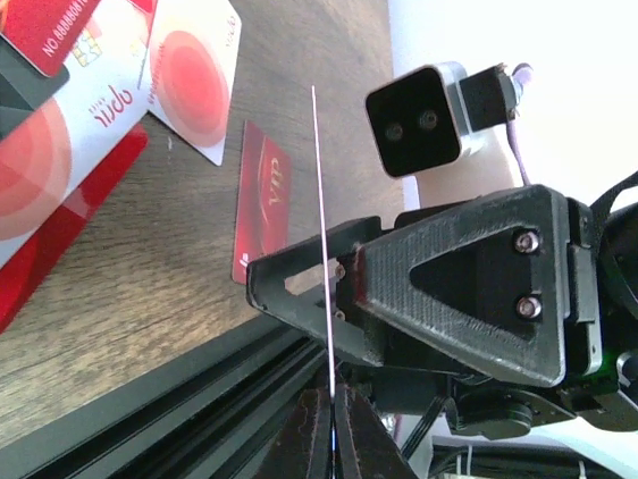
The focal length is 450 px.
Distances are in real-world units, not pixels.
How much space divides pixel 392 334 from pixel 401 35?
555 mm

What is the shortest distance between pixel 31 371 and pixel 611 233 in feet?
0.615

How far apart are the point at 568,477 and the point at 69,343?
66.1 cm

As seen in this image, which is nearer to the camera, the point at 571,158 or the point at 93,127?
the point at 93,127

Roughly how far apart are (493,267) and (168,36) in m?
0.151

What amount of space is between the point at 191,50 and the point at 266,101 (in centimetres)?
6.8

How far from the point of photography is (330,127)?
1.167ft

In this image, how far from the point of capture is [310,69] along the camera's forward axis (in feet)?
1.056

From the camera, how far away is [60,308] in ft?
0.424

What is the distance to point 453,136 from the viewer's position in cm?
17.8

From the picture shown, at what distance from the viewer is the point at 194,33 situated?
19.6 centimetres

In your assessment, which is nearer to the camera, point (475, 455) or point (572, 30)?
point (572, 30)

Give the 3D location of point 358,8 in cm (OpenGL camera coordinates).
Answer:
(4.0, 23.2, -45.1)

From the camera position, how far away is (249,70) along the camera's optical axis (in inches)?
9.48

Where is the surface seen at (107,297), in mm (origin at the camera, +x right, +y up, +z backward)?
(-69, -19, -145)

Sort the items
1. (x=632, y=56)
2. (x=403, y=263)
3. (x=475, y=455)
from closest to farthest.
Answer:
(x=403, y=263) → (x=632, y=56) → (x=475, y=455)

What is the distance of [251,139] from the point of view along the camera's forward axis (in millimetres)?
237

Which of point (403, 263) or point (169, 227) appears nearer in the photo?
point (403, 263)

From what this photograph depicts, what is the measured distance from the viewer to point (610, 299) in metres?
0.152

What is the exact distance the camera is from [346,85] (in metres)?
0.402

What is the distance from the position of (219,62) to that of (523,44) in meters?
0.513

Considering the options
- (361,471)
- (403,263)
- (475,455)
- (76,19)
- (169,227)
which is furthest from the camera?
(475,455)

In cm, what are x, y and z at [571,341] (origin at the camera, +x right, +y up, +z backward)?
(8.3, -3.3, -14.3)
